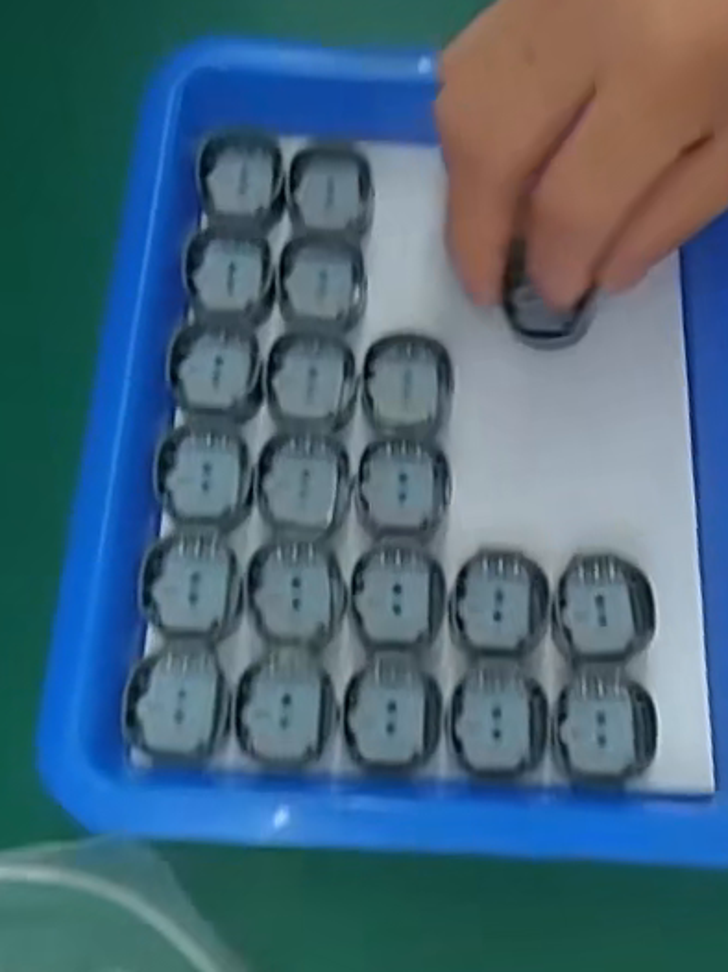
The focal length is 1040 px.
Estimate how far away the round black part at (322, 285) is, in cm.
29.3
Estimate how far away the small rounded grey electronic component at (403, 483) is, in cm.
27.3
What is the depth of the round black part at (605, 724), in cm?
25.4
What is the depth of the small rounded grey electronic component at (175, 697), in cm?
25.1
